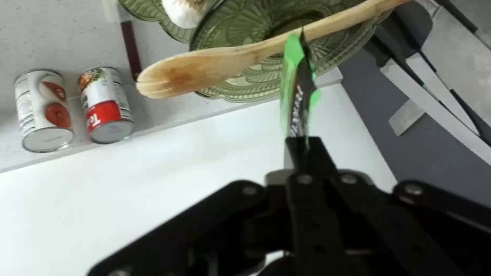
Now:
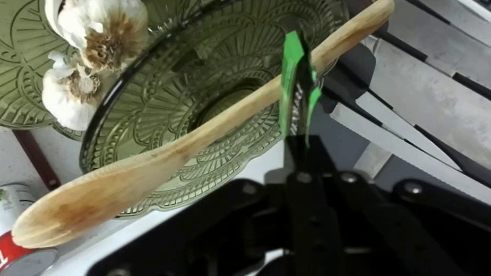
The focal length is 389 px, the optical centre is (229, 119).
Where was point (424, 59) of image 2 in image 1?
[474, 31]
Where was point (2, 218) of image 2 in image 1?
[100, 91]
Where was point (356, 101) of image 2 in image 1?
[406, 59]
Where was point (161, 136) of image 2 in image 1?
[243, 39]
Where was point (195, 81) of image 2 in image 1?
[277, 3]
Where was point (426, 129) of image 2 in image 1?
[459, 94]
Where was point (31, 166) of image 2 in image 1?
[126, 56]
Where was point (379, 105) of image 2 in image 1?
[425, 67]
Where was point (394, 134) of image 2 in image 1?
[431, 94]
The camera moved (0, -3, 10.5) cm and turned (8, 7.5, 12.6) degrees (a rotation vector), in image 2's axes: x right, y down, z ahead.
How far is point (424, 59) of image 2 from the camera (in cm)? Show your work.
In image 1: (474, 31)
Lens distortion: small
Corrected for the turn = (474, 31) rotated by (-8, -7.5, -12.6) degrees = (386, 49)
Parallax in x = 386 - 424 = -38 px
Pixels from centre = 386 - 229 = 157 px
Depth = (focal length × move right - pixels from centre × move ahead) / parallax = (389 × 0 - 157 × 10.5) / (-38) = (0 - 1648.5) / (-38) = -1648.5 / (-38) = 43.4 cm
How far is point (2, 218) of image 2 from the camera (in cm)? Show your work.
In image 1: (100, 91)
Lens distortion: small
Corrected for the turn = (100, 91) rotated by (-8, -7.5, -12.6) degrees = (43, 181)
Parallax in x = 43 - 2 = 41 px
Pixels from centre = 43 - 229 = -186 px
Depth = (focal length × move right - pixels from centre × move ahead) / parallax = (389 × 0 - (-186) × 10.5) / 41 = (0 - (-1953)) / 41 = 1953 / 41 = 47.6 cm
